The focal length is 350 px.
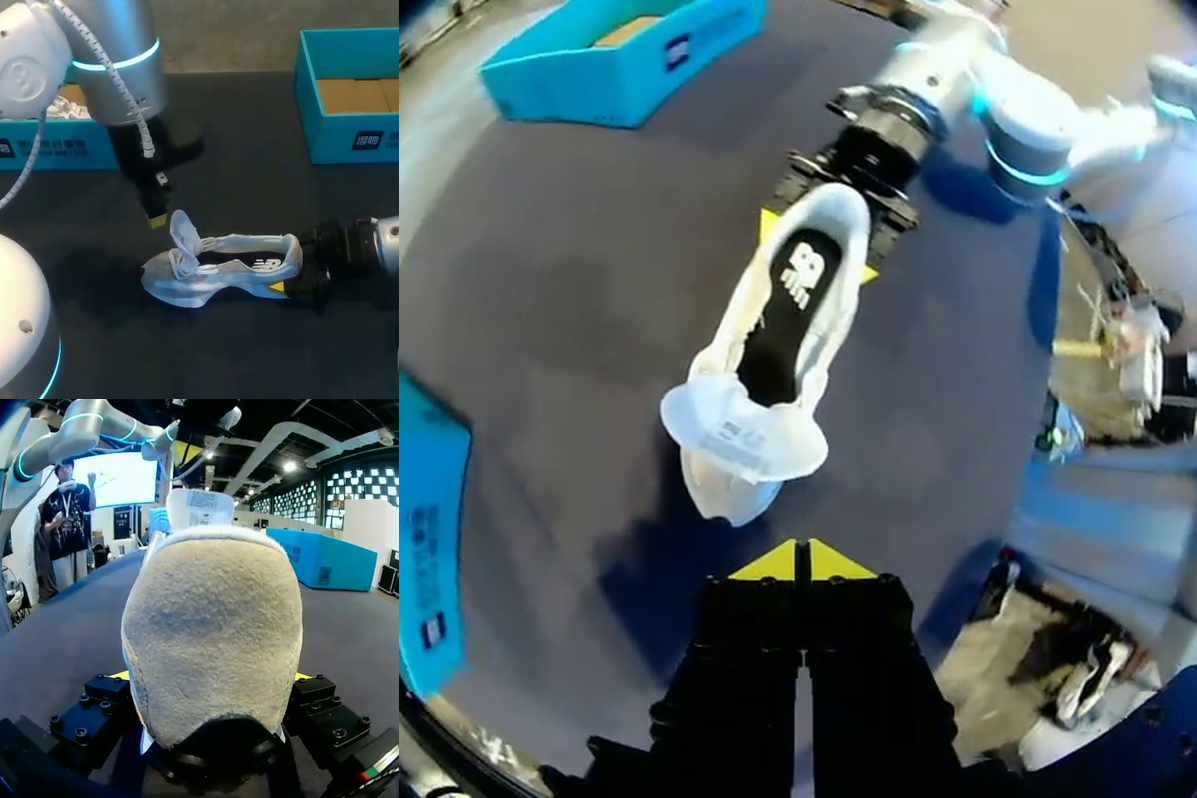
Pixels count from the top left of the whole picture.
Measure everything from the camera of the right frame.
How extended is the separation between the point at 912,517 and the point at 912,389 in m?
0.138

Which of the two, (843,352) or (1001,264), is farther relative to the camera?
(1001,264)

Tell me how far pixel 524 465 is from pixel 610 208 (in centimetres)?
28.9

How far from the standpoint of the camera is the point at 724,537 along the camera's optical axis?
31.2 centimetres

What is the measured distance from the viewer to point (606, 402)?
0.981ft

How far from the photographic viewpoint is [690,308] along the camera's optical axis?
320 mm

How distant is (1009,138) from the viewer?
0.233 meters

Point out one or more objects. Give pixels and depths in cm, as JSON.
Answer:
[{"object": "insole", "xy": [775, 339], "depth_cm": 30.3}]

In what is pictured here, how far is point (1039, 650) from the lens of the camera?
1.248 meters

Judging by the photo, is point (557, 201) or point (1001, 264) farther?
point (1001, 264)

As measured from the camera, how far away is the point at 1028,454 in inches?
15.17

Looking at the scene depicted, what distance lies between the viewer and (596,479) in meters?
0.292

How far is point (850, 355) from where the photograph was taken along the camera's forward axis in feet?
1.134

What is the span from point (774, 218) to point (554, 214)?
267 millimetres

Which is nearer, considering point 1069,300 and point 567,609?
point 567,609

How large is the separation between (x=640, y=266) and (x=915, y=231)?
311mm

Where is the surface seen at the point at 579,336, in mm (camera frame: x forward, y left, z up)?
(296, 217, 63)

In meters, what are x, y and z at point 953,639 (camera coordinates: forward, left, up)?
(0.352, -0.205, -0.318)
